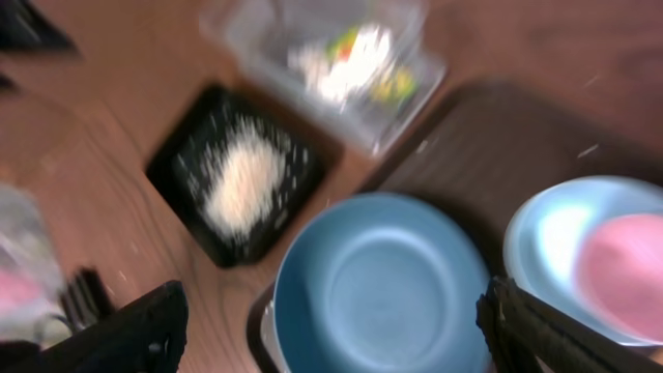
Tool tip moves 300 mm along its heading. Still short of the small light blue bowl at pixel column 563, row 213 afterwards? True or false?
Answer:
false
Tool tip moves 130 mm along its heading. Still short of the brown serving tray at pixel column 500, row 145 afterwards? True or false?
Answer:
true
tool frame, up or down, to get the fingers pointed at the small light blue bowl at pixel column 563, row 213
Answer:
down
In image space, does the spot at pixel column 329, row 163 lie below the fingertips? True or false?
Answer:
false
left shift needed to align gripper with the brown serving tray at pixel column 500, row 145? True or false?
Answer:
false
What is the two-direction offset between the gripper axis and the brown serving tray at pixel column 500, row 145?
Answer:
right: 17.8 cm / down: 3.6 cm
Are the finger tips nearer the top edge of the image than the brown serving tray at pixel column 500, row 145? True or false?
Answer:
false
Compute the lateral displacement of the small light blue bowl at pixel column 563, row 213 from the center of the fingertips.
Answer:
right: 20.4 cm
